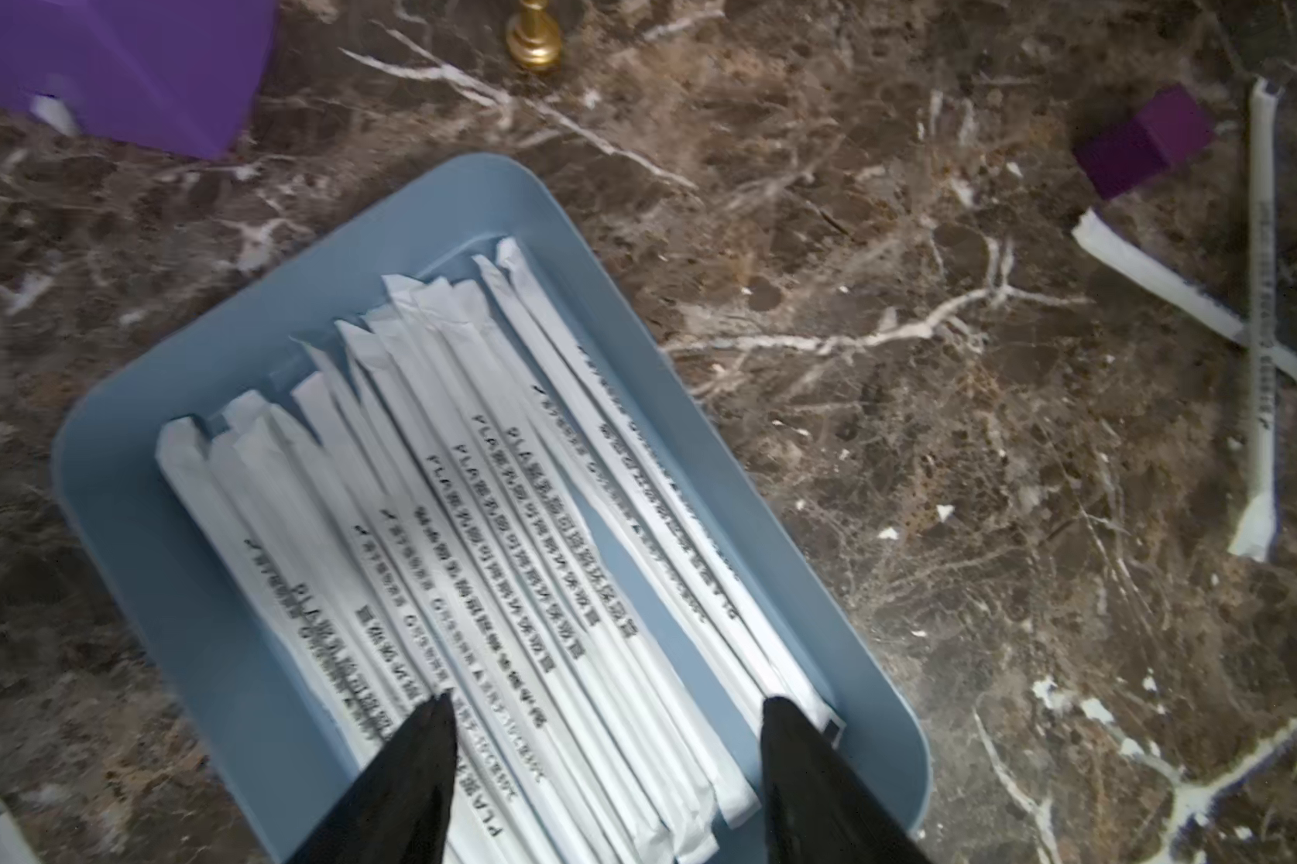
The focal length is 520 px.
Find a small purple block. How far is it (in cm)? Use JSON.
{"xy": [1142, 146], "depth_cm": 23.2}
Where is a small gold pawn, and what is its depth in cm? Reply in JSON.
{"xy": [533, 34], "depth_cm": 23.0}
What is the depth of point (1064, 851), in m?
0.213
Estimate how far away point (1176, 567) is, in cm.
23.3
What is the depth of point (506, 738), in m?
0.193
